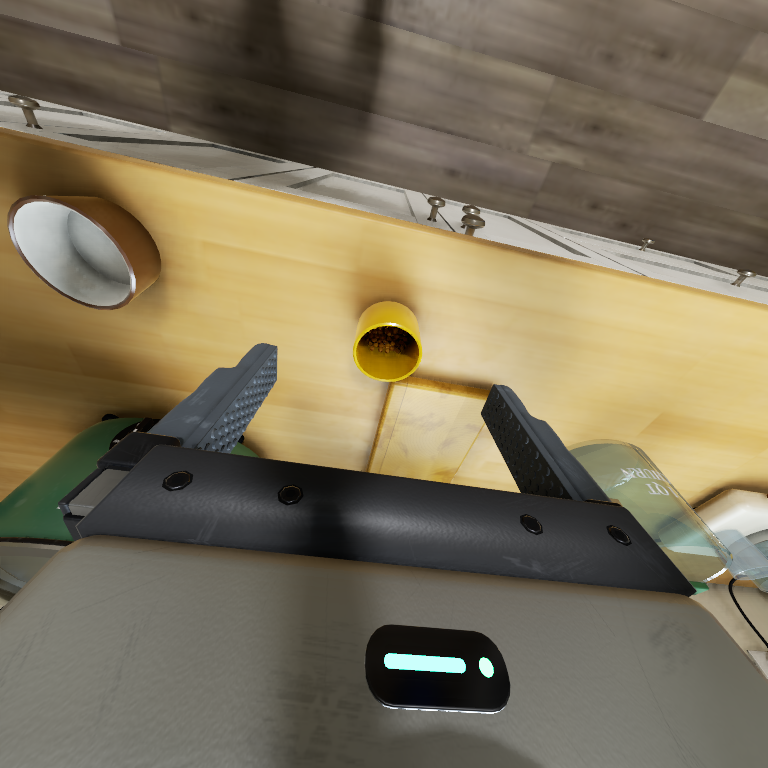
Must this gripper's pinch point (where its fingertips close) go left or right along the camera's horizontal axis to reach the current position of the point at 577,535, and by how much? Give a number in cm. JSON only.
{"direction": "right", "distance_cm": 4.0}

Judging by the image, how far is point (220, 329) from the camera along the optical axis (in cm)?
33.1

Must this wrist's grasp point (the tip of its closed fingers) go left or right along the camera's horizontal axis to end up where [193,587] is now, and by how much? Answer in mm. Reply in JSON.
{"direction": "left", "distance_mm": 27}

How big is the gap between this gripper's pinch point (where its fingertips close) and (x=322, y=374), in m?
0.228

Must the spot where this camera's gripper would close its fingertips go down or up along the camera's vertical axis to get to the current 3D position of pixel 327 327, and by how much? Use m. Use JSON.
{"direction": "up", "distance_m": 0.062}

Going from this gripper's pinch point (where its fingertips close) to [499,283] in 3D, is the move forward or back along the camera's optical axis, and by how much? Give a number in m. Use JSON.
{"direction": "forward", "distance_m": 0.140}

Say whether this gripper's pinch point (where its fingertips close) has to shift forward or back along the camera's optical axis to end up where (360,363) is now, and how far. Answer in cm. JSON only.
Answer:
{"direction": "forward", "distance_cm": 13.6}

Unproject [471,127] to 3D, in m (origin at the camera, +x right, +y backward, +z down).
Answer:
(0.272, -0.906, -0.797)

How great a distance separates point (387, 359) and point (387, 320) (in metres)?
0.071

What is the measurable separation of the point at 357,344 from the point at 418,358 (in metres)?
0.062

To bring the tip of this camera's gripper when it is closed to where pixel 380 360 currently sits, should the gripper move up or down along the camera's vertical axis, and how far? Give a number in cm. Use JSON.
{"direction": "up", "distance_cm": 2.5}

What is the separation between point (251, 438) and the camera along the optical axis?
1.457 feet

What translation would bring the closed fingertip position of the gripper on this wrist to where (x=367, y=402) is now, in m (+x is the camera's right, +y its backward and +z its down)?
(-0.023, -0.242, 0.026)

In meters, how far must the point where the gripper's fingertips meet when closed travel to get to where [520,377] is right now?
0.271

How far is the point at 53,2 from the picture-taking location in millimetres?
770

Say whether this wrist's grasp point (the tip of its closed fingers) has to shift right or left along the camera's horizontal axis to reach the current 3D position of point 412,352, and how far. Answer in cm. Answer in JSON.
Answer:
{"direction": "right", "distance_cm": 2.9}

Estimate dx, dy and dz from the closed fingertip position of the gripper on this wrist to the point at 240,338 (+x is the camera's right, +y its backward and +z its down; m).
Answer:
(-0.167, -0.185, -0.051)

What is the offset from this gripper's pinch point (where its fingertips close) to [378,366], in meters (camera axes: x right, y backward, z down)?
(-0.007, -0.158, -0.017)

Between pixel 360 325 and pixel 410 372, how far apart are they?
0.067m

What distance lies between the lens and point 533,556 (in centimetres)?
5.6
